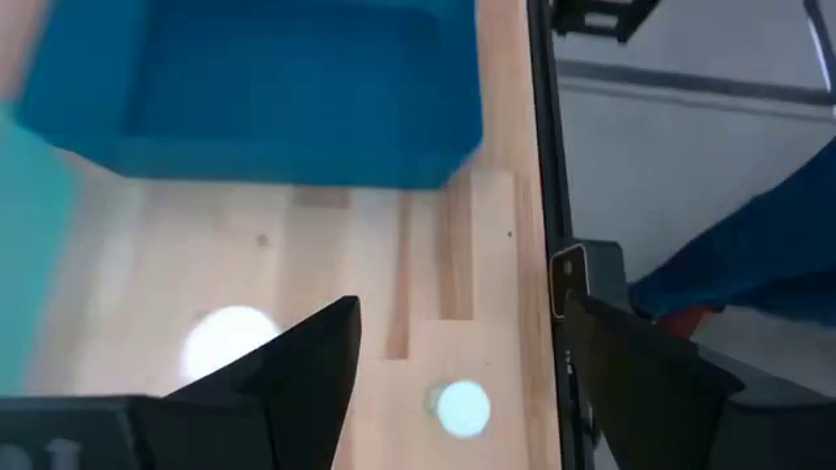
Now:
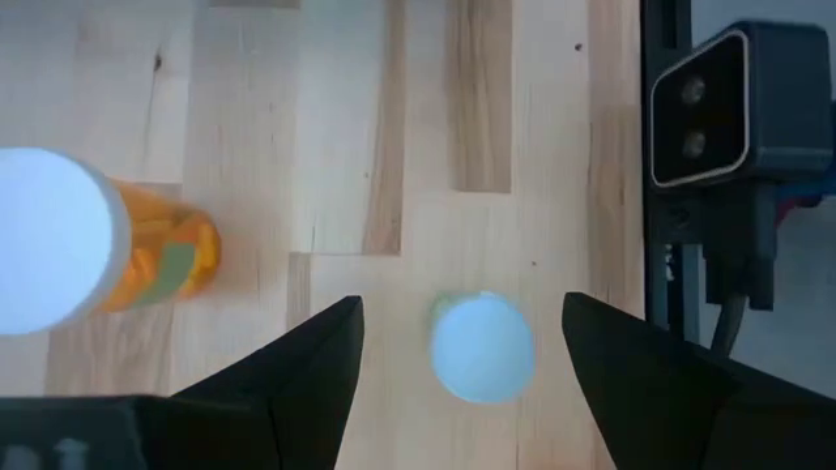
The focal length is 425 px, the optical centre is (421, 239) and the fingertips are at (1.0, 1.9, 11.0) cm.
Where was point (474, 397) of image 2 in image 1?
[462, 430]
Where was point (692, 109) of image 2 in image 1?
[568, 276]
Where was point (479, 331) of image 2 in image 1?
[461, 400]
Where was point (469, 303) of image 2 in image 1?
[452, 386]
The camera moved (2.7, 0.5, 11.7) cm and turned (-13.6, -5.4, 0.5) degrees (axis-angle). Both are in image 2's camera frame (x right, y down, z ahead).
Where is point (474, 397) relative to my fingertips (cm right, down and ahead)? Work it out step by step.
In image 1: (462, 430)
Lens distortion: small
With the camera's turn undone = (462, 430) rotated by (13.6, 5.4, -0.5) degrees = (500, 320)
Shift in y = 320 - 397 = -77 px
Pixels from centre = 320 - 239 = 81 px
Depth = (focal length · move down - pixels from centre · move ahead) / shift = (425 · 0.5 - 81 · 11.7) / (-77) = (212.5 - 947.7) / (-77) = -735.2 / (-77) = 9.5 cm
Right of the camera = (x - centre x) · depth / focal length = (474 - 421) · 9.5 / 425 = 1.2 cm
Down from the camera = (y - centre y) · depth / focal length = (397 - 239) · 9.5 / 425 = 3.5 cm
From the fingertips = (right, down, depth) - fingertips = (1.2, 3.5, 9.5) - (1.0, 1.9, 11.0) = (0.2, 1.6, -1.5) cm
Between the fingers? maybe
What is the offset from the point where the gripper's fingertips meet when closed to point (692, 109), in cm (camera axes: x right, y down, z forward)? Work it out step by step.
In image 1: (568, 276)
Lens distortion: small
With the camera's turn undone = (568, 276) rotated by (13.6, 5.4, -0.5) degrees = (616, 172)
Shift in x = 616 - 692 = -76 px
Pixels from centre = 616 - 421 = 195 px
Depth = (focal length · move right - pixels from centre · move ahead) / shift = (425 · 2.7 - 195 · 11.7) / (-76) = (1147.5 - 2281.5) / (-76) = -1134 / (-76) = 14.9 cm
Right of the camera = (x - centre x) · depth / focal length = (692 - 421) · 14.9 / 425 = 9.5 cm
Down from the camera = (y - centre y) · depth / focal length = (109 - 239) · 14.9 / 425 = -4.6 cm
From the fingertips = (right, down, depth) - fingertips = (9.5, -4.6, 14.9) - (1.0, 1.9, 11.0) = (8.5, -6.5, 3.9) cm
Between the fingers? no
